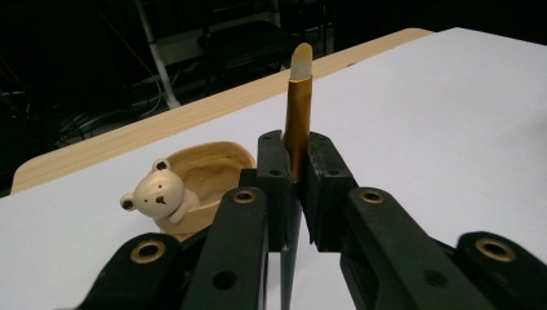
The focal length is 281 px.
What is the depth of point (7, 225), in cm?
27.1
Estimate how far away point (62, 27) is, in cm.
135.2
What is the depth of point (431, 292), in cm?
4.7
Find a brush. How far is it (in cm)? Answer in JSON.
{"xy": [297, 110], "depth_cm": 9.6}
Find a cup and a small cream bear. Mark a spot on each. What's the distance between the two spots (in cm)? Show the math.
Cup: at (213, 168), depth ≈ 22.8 cm
Small cream bear: at (157, 194), depth ≈ 15.2 cm
Difference in the image plane ≈ 1.7 cm
Depth difference = 22.8 − 15.2 = 7.6 cm
Straight-line distance = √(difference in the image plane² + depth difference²) = √(1.7² + 7.6²) = 7.8 cm
